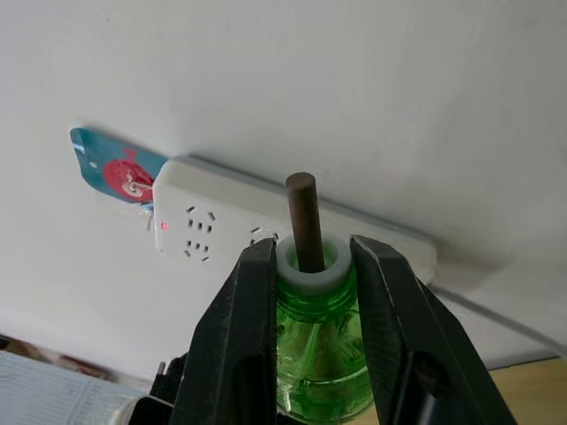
Need depth of the dark wick at (302, 220) from the camera.
A: 0.083 m
B: 0.134 m
Answer: A
Check whether the distance from the camera to the spot at pixel (221, 328) is below 0.03 m.
A: No
B: Yes
Answer: A
i need the depth for the spot at pixel (57, 71)
A: 0.110 m
B: 0.317 m
C: 0.187 m
D: 0.540 m
Answer: C
Tell me which of the spot at pixel (130, 26) and the spot at pixel (405, 245) is more distant from the lens.
A: the spot at pixel (405, 245)
B: the spot at pixel (130, 26)
Answer: A
How much farther away does the spot at pixel (366, 133) sit than the spot at pixel (396, 19)?
A: 0.038 m
B: 0.078 m
Answer: A
Estimate, in the real 3D scene, the distance from the spot at pixel (396, 19) to the dark wick at (302, 220).
A: 0.148 m
B: 0.226 m
C: 0.096 m
D: 0.347 m
Answer: C
